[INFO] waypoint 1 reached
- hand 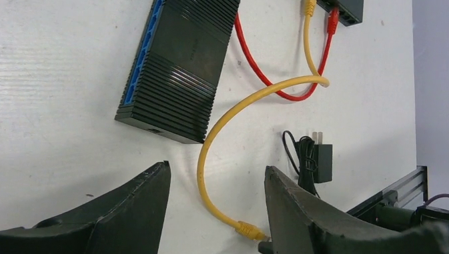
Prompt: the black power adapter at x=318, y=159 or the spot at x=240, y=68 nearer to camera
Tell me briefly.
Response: The spot at x=240, y=68.

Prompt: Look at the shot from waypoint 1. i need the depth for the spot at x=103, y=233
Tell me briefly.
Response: About 2.8 in from the camera.

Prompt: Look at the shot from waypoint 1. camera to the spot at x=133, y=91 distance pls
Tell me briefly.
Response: Roughly 8.4 in from the viewpoint.

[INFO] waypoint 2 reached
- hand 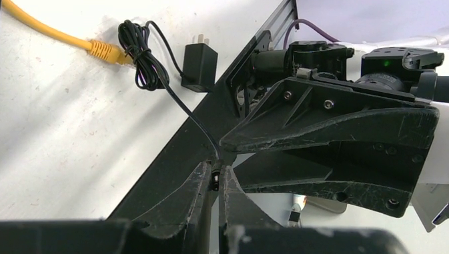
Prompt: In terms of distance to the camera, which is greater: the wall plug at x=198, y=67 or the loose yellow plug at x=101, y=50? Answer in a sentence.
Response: The wall plug is more distant.

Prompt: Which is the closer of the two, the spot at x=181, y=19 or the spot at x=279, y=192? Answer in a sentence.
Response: The spot at x=279, y=192 is in front.

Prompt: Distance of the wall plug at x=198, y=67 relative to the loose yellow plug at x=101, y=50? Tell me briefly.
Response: Somewhere around 4.6 in.

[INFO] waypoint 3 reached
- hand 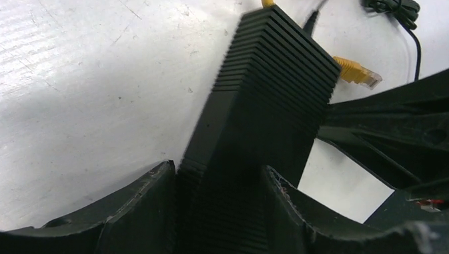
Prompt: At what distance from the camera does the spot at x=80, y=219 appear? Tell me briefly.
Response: 3.0 in or so.

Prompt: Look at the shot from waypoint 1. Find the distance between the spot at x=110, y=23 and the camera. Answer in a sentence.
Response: The depth is 8.4 in.

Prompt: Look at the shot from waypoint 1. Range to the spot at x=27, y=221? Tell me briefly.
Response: Maybe 7.0 in.

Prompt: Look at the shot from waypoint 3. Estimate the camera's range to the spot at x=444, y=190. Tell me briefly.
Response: 6.1 in, roughly.

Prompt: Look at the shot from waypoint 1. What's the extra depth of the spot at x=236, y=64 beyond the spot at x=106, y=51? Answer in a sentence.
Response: The gap is 3.3 in.

